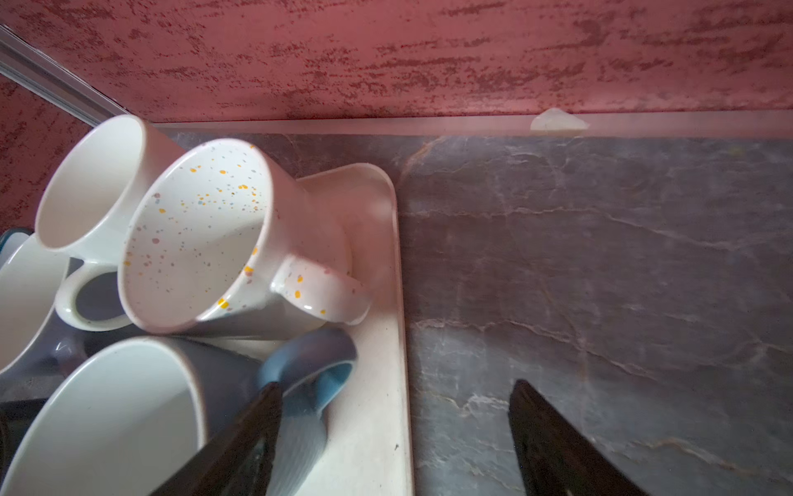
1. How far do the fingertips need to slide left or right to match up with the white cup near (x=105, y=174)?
Left: 6.9 in
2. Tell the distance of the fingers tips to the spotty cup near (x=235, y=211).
5.5 in
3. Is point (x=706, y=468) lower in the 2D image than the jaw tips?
Yes
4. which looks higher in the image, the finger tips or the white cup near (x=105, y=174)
The white cup near (x=105, y=174)
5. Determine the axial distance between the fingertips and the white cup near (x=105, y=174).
4.4 in
